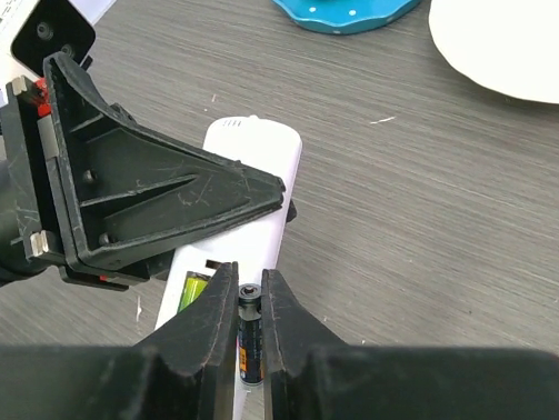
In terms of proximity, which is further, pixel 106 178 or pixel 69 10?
pixel 69 10

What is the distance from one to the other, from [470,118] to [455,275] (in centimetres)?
15.5

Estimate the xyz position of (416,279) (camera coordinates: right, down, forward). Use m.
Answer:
(0.109, 0.056, 0.353)

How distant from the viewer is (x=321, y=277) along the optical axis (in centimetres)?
36.8

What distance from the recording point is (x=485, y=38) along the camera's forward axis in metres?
0.436

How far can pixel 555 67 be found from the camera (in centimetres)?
40.3

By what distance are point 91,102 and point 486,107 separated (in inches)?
14.20

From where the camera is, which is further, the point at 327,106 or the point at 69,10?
the point at 327,106

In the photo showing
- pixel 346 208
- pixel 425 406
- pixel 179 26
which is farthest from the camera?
pixel 179 26

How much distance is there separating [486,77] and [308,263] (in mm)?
224

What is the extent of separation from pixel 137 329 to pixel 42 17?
259 millimetres

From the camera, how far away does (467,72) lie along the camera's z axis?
15.45 inches

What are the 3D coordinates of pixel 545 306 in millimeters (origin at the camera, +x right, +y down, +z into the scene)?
(196, 71, 327)

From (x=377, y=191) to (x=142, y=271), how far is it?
247 mm

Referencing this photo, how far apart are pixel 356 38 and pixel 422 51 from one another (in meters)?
0.074

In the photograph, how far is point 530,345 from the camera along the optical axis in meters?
0.315

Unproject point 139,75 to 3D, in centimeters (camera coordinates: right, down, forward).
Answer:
(-17.1, -16.5, 52.8)

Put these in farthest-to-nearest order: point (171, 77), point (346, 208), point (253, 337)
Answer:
point (171, 77) > point (346, 208) > point (253, 337)

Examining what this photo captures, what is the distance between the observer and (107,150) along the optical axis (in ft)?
0.616

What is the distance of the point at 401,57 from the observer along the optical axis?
0.464 meters

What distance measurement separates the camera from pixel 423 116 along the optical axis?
423 millimetres

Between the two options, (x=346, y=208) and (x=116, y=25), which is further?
(x=116, y=25)

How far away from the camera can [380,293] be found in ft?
1.156
